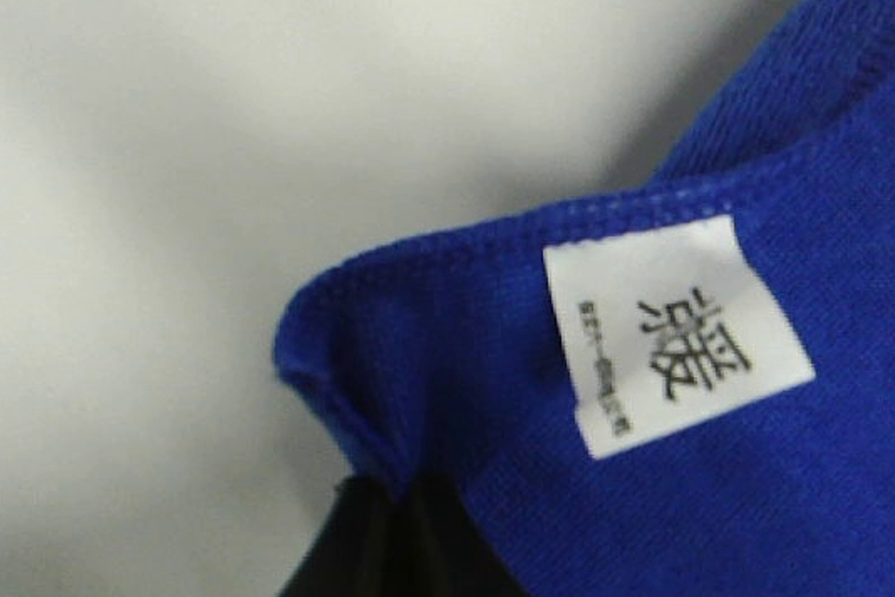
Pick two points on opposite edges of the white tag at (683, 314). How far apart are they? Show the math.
Physical size ≈ 4.0 cm
Edges: (565, 357), (764, 286)
Size in pixels = √((764 − 565)² + (357 − 286)²) = 211 px
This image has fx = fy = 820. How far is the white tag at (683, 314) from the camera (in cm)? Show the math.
Depth = focal length × physical size ÷ size in pixels = 820 × 4.0 ÷ 211 = 15.5 cm
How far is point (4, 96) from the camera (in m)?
0.163
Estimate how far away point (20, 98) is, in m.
0.163
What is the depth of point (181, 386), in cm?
16.0
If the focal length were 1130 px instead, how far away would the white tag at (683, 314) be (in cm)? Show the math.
Depth = focal length × physical size ÷ size in pixels = 1130 × 4.0 ÷ 211 = 21.4 cm
